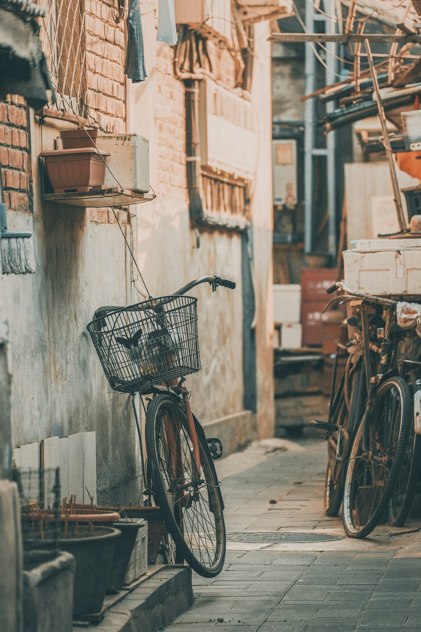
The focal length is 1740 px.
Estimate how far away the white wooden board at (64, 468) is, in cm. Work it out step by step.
Edge pixels: (63, 437), (64, 497)
Physical span ≈ 35.0 cm
Apparent span = √((64 − 63)² + (497 − 437)²) = 60 px
Depth = focal length × physical span / apparent span = 1740 × 35.0 / 60 = 1015.0 cm
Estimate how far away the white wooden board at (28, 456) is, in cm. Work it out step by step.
Edge pixels: (30, 443), (30, 470)
Physical span ≈ 14.5 cm
Apparent span = 470 − 443 = 27 px
Depth = focal length × physical span / apparent span = 1740 × 14.5 / 27 = 934.4 cm
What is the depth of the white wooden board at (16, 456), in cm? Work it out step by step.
Edge pixels: (16, 447), (17, 468)
Physical span ≈ 11.0 cm
Apparent span = √((17 − 16)² + (468 − 447)²) = 21 px
Depth = focal length × physical span / apparent span = 1740 × 11.0 / 21 = 911.4 cm
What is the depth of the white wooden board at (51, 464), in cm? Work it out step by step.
Edge pixels: (44, 439), (45, 507)
Physical span ≈ 38.1 cm
Apparent span = √((45 − 44)² + (507 − 439)²) = 68 px
Depth = focal length × physical span / apparent span = 1740 × 38.1 / 68 = 974.9 cm
